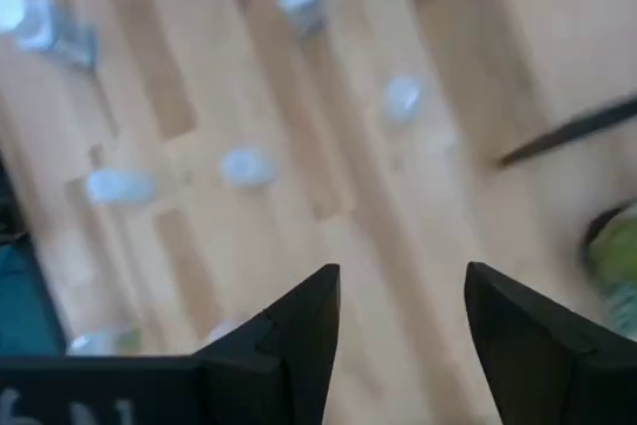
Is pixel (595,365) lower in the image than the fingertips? Yes.
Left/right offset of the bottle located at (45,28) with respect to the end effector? The horizontal offset in the image from the tool tip to the bottle located at (45,28) is 31.7 cm left.
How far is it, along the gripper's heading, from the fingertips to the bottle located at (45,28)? In the gripper's forward direction, the gap from the tips to the bottle located at (45,28) measures 30.4 cm.
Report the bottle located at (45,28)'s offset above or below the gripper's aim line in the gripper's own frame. In the gripper frame, the vertical correction needed to align with the bottle located at (45,28) is 9.4 cm up.
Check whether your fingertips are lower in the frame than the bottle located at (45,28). Yes.
